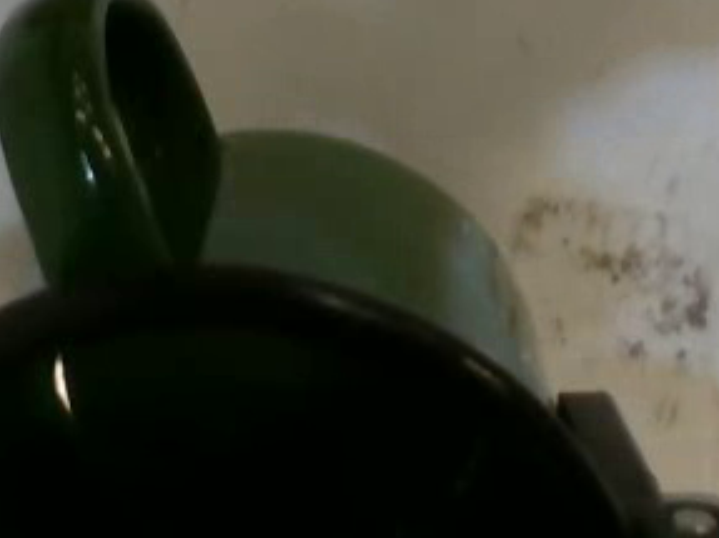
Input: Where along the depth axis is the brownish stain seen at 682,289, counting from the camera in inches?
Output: 9.8 inches
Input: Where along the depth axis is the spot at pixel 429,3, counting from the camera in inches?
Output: 9.4 inches
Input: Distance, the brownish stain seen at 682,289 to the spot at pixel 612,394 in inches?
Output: 0.8 inches
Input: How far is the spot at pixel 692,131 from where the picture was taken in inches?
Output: 9.5 inches
